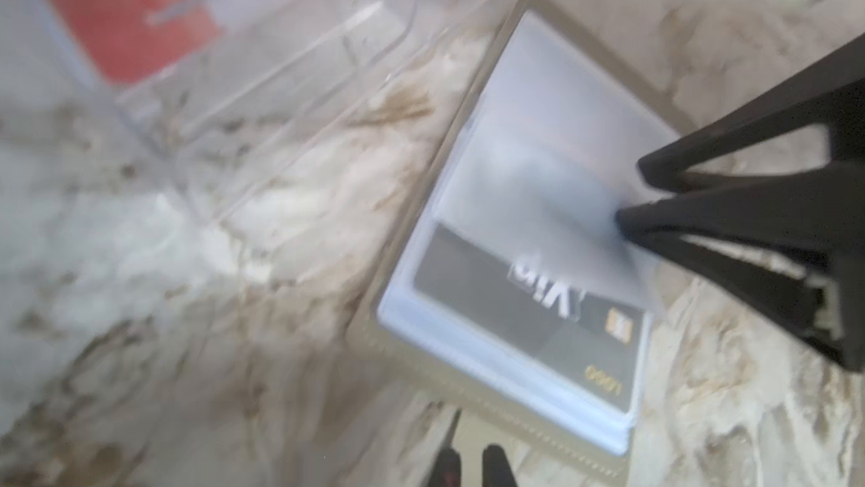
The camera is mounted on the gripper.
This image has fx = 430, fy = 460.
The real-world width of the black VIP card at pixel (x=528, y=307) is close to 1.1 in.
